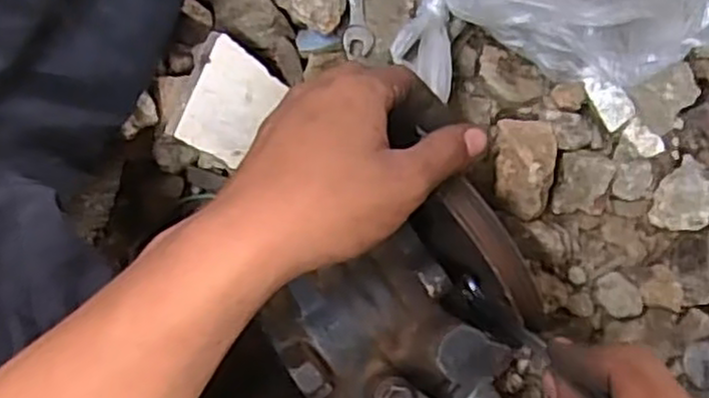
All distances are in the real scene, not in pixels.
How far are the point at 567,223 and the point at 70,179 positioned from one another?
30.4cm

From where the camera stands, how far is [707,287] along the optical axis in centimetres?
50.3

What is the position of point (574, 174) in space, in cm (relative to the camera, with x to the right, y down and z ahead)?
(13.6, -1.5, 47.1)

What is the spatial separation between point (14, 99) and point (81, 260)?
0.292 feet

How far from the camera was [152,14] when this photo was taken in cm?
37.5

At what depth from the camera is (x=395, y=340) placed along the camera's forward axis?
0.38 metres

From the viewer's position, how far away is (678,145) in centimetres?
51.0

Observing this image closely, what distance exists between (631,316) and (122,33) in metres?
0.35

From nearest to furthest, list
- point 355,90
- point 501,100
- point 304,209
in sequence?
1. point 304,209
2. point 355,90
3. point 501,100

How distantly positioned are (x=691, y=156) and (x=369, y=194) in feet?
0.98

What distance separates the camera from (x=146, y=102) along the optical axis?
1.386 ft

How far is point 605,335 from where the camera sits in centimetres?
50.5

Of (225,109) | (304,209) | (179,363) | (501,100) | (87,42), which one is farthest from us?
(501,100)

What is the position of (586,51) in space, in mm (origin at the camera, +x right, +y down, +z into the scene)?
(135, -86, 440)

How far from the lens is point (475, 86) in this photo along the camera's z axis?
1.576 ft

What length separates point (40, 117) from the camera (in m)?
0.36

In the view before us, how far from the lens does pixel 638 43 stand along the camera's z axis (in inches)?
16.41

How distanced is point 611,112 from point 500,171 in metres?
0.09

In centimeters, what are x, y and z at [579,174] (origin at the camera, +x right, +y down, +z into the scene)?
(13.9, -1.5, 47.0)

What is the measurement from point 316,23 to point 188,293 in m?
0.21

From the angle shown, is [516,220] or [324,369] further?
[516,220]

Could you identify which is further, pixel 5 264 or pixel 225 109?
pixel 225 109

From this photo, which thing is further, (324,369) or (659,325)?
(659,325)
